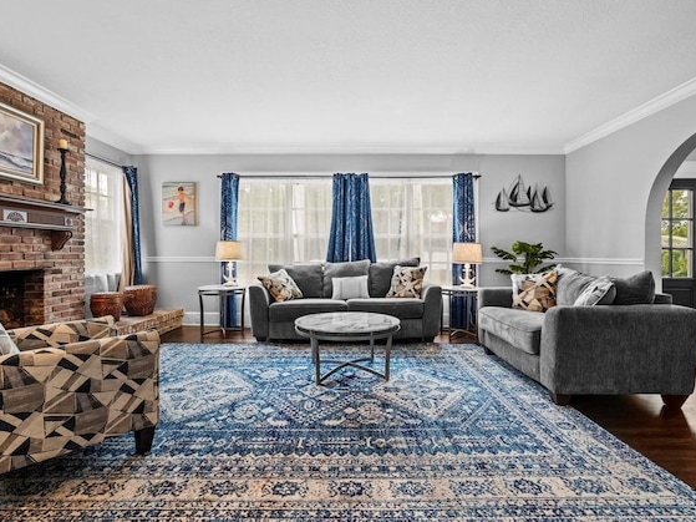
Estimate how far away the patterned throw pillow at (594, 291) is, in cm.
293.5
